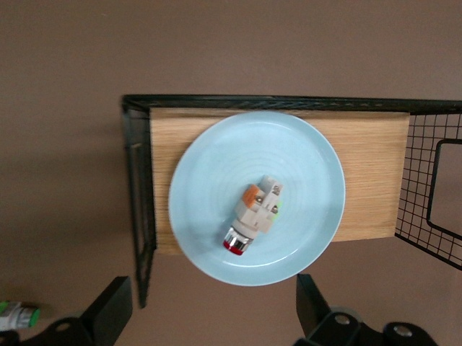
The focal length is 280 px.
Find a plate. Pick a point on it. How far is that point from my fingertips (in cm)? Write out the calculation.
Where the fingertips would meet: pixel (215, 281), depth ≈ 16.4 cm
Plate: pixel (250, 145), depth ≈ 27.9 cm
Forward = object depth - fingertip depth = 27.9 - 16.4 = 11.5 cm
Right of the fingertips ≈ 2.8 cm
Down from the fingertips ≈ -9.2 cm
Distance = sqrt(forward^2 + right^2 + down^2) = sqrt(11.5^2 + 2.8^2 + (-9.2)^2) = 15.0 cm
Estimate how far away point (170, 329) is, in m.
0.495
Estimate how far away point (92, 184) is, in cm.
42.0
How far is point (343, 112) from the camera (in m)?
0.298
